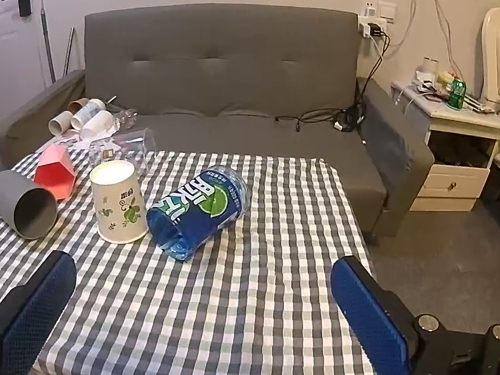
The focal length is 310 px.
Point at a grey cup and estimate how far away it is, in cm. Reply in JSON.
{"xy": [26, 206], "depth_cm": 38.4}
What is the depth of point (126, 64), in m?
1.232
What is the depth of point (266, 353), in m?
0.229
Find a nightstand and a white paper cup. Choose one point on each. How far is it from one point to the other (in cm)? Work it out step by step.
Nightstand: pixel (463, 140), depth ≈ 101.8 cm
White paper cup: pixel (120, 210), depth ≈ 33.7 cm
Offset in the image plane ≈ 127.5 cm
Depth offset = 101.8 − 33.7 = 68.1 cm
Total distance = √(offset in the image plane² + depth offset²) = √(127.5² + 68.1²) = 144.5 cm
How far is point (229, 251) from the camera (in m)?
0.341
